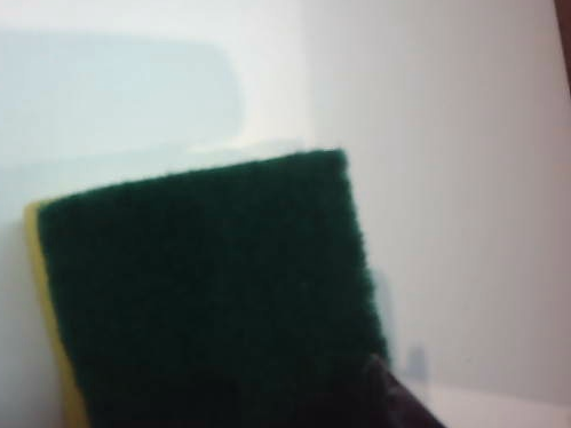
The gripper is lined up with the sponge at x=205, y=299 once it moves 0.7 cm right and 1.0 cm up.
